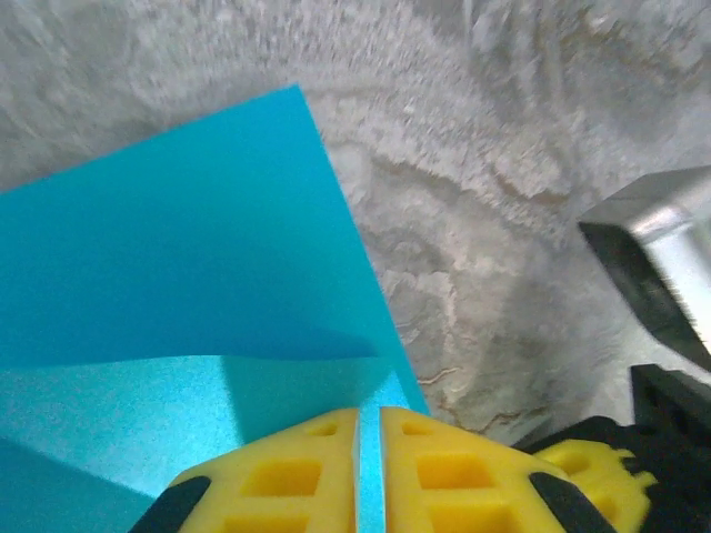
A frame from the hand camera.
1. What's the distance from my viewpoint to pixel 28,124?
It's 0.072 m away.
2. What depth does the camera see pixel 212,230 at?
It's 0.071 m away.
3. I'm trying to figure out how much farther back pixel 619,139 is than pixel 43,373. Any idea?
About 0.101 m.
